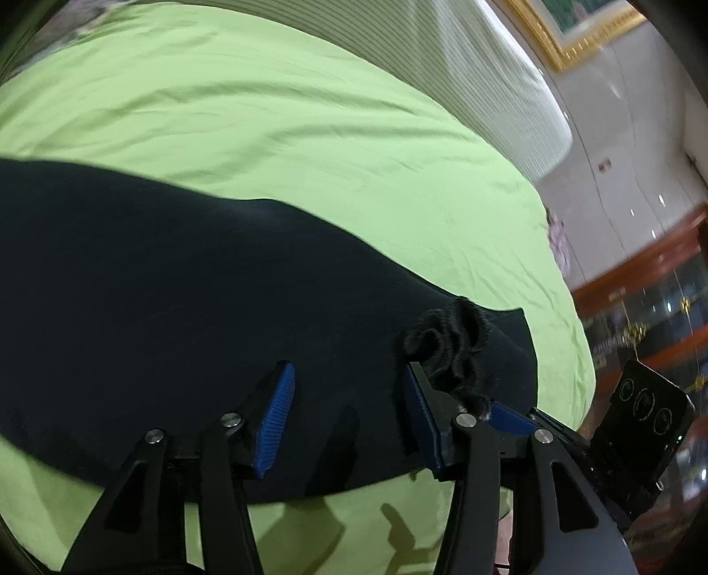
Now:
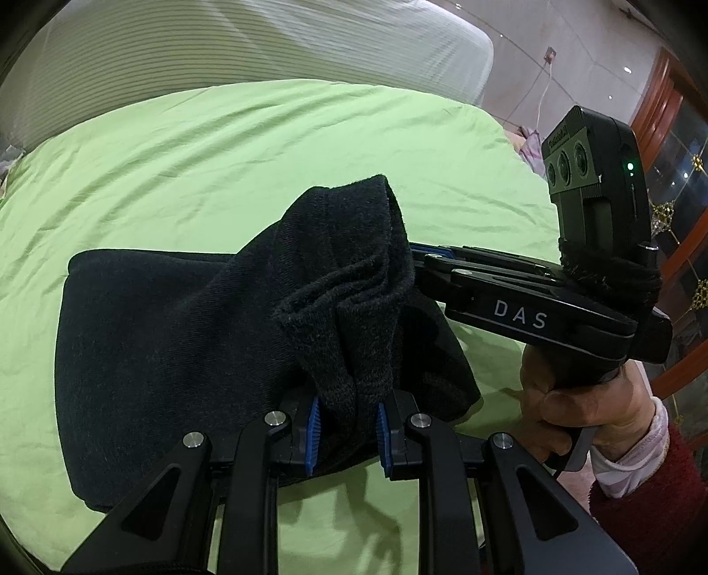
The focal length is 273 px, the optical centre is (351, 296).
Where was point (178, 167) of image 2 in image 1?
[345, 128]
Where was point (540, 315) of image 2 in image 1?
moved
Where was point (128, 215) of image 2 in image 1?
[294, 147]
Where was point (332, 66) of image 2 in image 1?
[456, 100]
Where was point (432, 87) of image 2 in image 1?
[512, 156]
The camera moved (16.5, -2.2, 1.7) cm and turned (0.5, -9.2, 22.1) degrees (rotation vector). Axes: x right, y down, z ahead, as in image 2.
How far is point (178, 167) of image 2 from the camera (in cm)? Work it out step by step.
Same point in image 1: (345, 128)
Lens distortion: too large to triangulate
Depth ≈ 24.0 cm
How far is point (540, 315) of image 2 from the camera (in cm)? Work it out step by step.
Same point in image 1: it moved, so can't triangulate
Depth ≈ 8.9 cm
